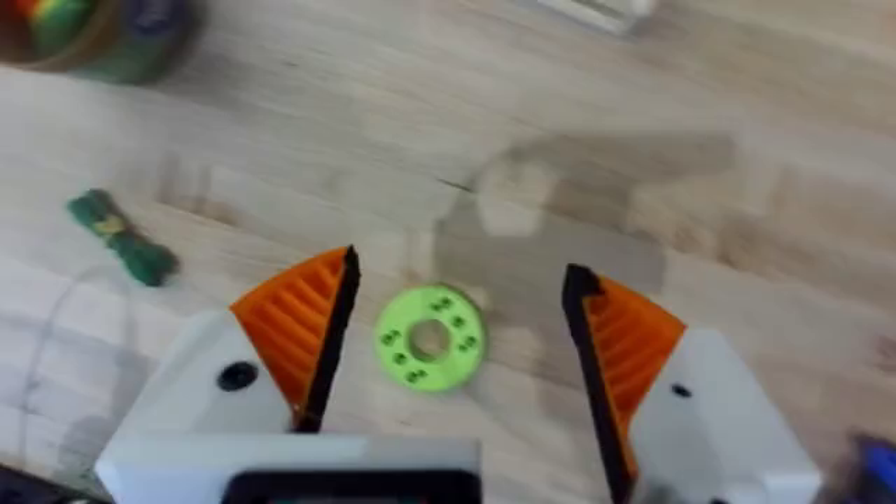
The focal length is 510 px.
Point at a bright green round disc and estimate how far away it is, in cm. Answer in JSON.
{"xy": [430, 373], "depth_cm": 41.8}
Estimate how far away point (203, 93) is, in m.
0.440
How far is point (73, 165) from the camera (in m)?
0.458
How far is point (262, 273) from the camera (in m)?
0.447
